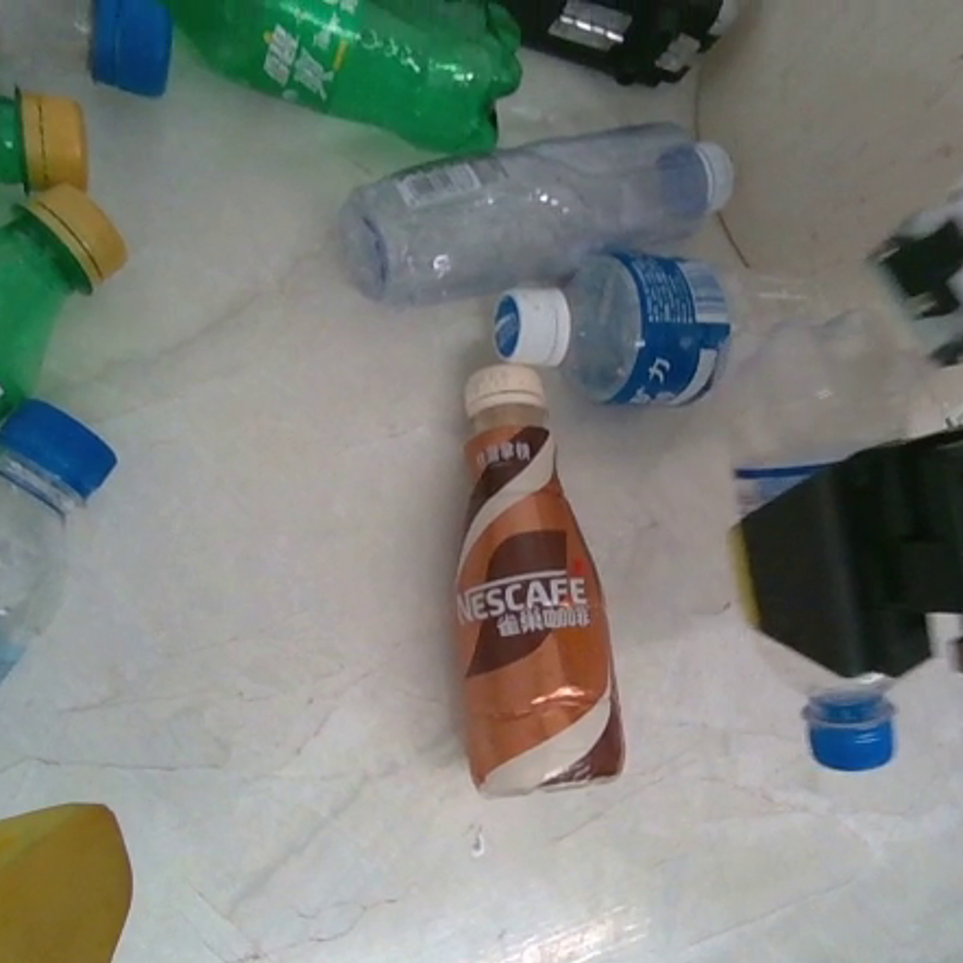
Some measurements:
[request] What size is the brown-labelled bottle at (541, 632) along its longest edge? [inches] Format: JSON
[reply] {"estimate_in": 6.4}
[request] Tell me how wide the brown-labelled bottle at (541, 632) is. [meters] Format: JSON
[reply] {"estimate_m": 0.053}
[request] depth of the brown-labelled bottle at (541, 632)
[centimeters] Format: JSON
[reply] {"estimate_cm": 30.1}
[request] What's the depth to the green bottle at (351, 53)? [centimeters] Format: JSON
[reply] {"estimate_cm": 31.0}
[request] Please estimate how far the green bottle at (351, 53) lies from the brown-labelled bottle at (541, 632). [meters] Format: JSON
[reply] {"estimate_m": 0.221}
